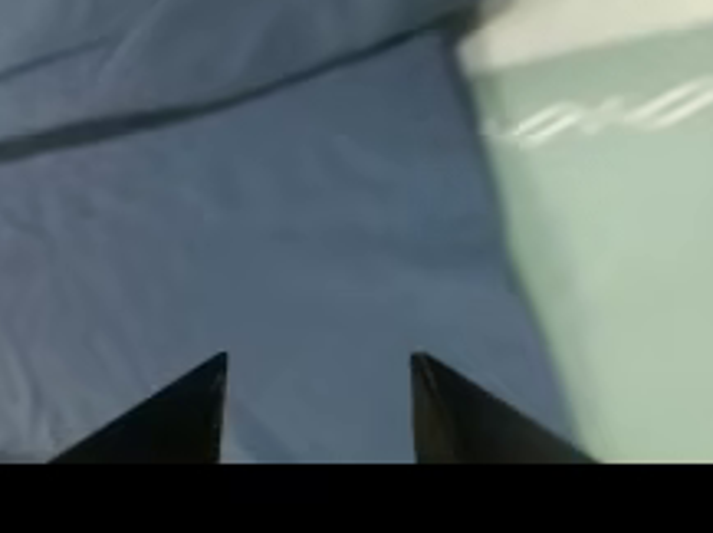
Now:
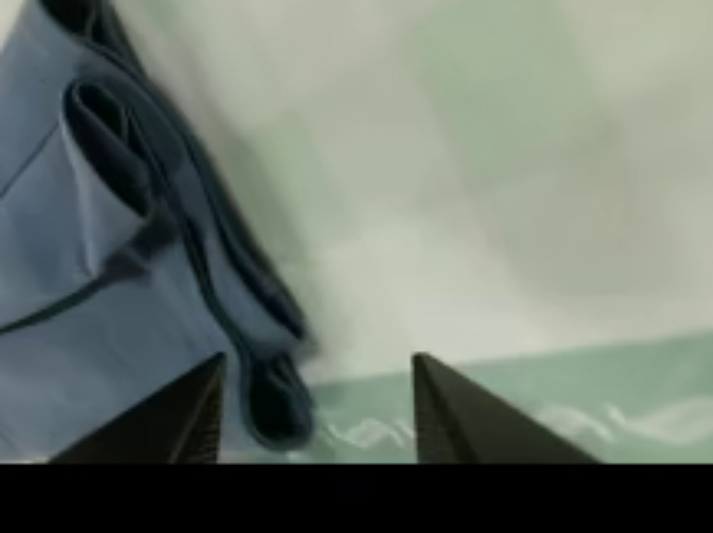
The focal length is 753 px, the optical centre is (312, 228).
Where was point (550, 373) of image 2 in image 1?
out of view
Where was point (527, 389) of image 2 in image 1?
out of view
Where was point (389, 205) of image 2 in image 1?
out of view
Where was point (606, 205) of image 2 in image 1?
out of view
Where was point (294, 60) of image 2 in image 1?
out of view
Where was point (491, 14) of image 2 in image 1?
out of view
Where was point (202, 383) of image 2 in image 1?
on the gripper
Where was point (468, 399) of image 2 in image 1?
on the gripper
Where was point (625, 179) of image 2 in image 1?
out of view
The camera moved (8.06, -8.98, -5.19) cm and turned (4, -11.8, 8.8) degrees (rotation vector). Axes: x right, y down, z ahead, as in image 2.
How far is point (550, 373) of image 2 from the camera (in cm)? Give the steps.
In image 1: out of view, so can't triangulate
Depth by eye ≈ 19.9 cm
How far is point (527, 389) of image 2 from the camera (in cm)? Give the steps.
In image 1: out of view, so can't triangulate
Depth by eye ≈ 20.7 cm
